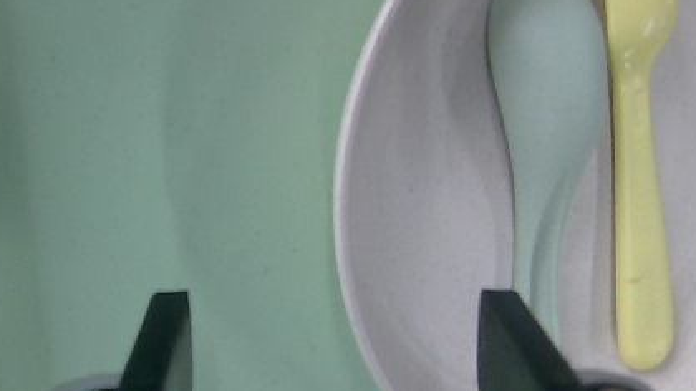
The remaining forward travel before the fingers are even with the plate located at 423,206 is 6.8 centimetres.
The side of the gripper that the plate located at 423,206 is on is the right.
